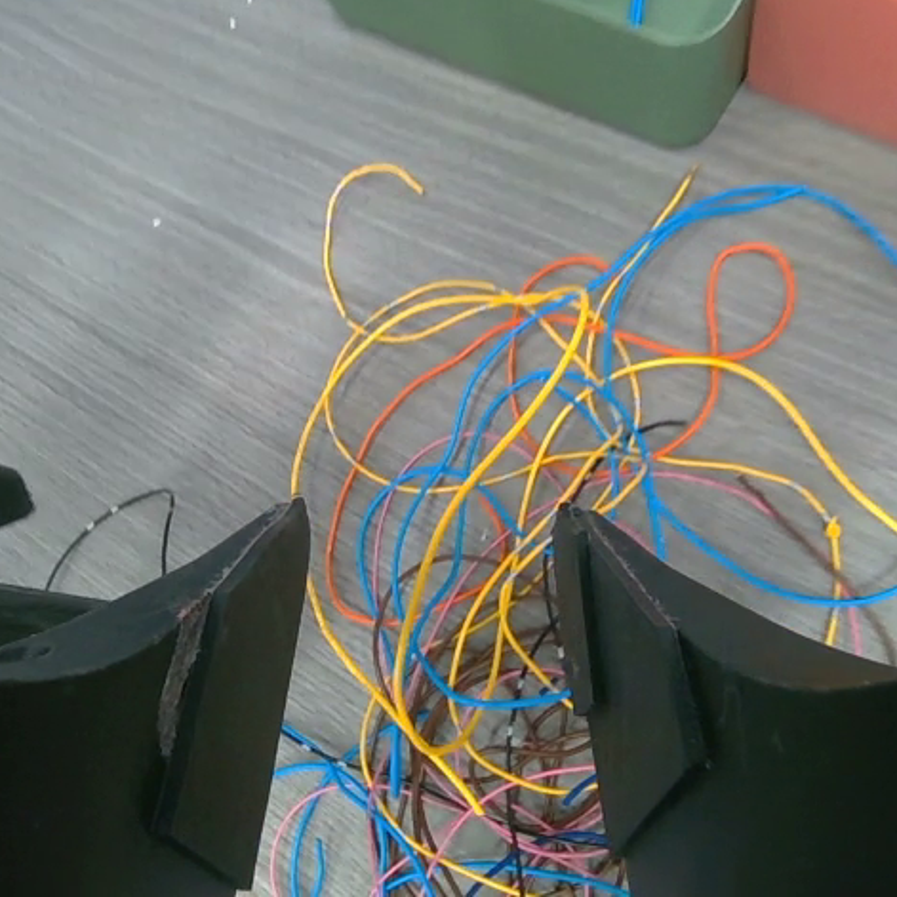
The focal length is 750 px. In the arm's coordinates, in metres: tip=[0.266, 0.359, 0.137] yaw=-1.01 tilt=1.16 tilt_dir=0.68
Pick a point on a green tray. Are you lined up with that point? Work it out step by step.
Green tray: at (661, 79)
Going straight down, the gripper lands at: (527, 578)
Gap right in the image: about 0.056 m
Gap up in the image: about 0.153 m
Image right, in the arm's axes = (cos(yaw), sin(yaw)) = (cos(-1.01), sin(-1.01)) = (0.532, -0.847)
Image up, in the arm's axes = (-sin(yaw), cos(yaw)) = (0.847, 0.532)
Move = gap right * image right + gap up * image up = 0.056 * (0.532, -0.847) + 0.153 * (0.847, 0.532) = (0.159, 0.034) m
New position = tip + move = (0.266, 0.359) + (0.159, 0.034) = (0.425, 0.393) m
Distance to move = sqrt(0.159^2 + 0.034^2) = 0.163 m
Lined up (within 0.02 m)? 0.163 >= 0.02, so no
